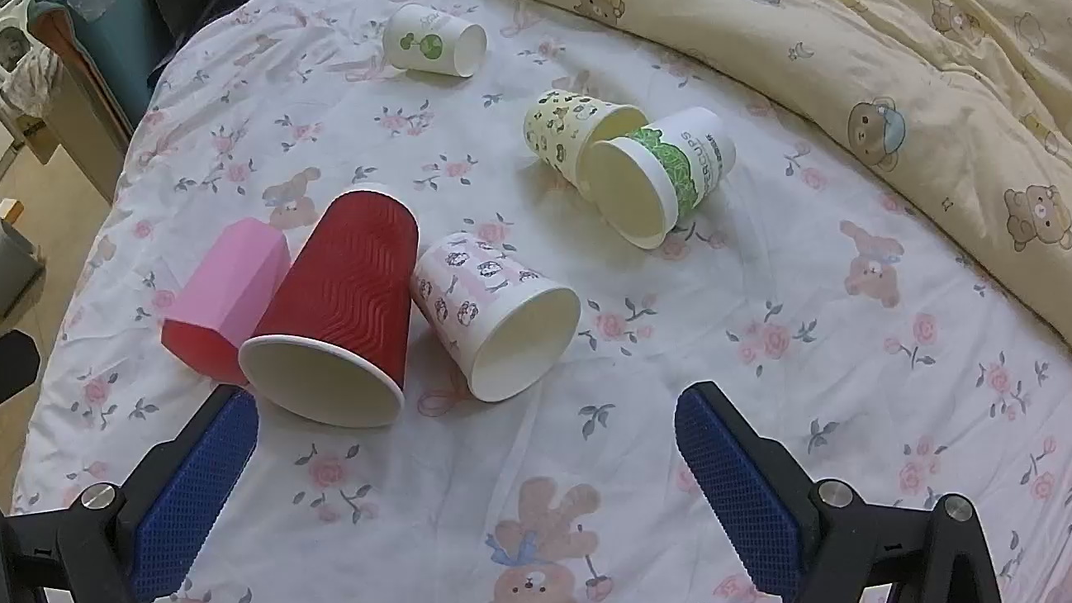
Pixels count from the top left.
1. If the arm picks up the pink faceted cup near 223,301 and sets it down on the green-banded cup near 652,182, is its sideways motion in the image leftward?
no
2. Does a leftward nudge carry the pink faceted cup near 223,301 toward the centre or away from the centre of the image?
away from the centre
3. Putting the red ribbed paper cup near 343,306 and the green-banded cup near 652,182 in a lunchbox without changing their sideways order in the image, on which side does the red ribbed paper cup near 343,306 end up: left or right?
left
